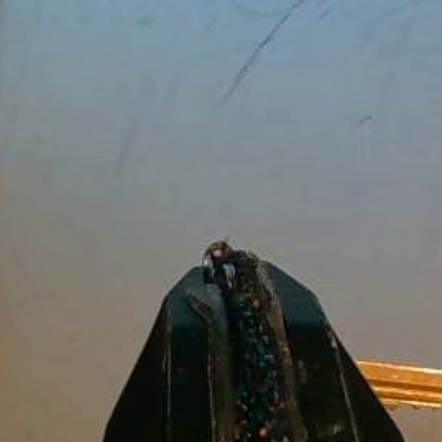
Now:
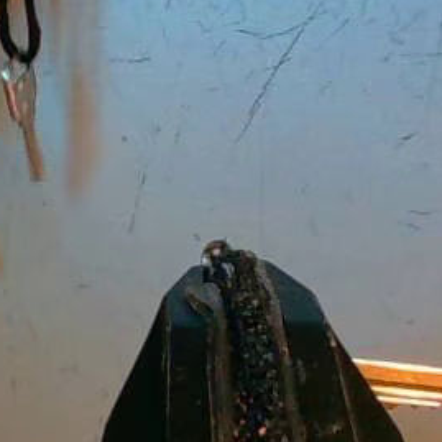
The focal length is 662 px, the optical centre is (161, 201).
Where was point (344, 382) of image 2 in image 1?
on the gripper
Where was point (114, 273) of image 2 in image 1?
[98, 209]
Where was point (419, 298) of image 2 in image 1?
[360, 255]
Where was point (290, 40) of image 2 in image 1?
[277, 21]
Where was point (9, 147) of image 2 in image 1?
[13, 85]
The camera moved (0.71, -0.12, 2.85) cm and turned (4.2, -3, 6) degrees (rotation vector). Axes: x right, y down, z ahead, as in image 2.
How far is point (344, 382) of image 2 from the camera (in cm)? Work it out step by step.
Match in image 1: it moves with the camera, so can't triangulate
Depth by eye ≈ 8.0 cm
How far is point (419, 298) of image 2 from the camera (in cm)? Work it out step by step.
Match in image 1: (360, 255)
Lens distortion: small
With the camera's turn undone = (360, 255) rotated by (-4.2, 3, -6) degrees = (407, 282)
Shift in y = 282 − 298 = -16 px
Pixels from centre = 282 − 201 = 81 px
Depth = (focal length × move down − pixels from centre × move ahead) ÷ shift = (662 × (-0.12) − 81 × 2.85) ÷ (-16) = (-79.44 − 230.85) ÷ (-16) = -310.29 ÷ (-16) = 19.4 cm
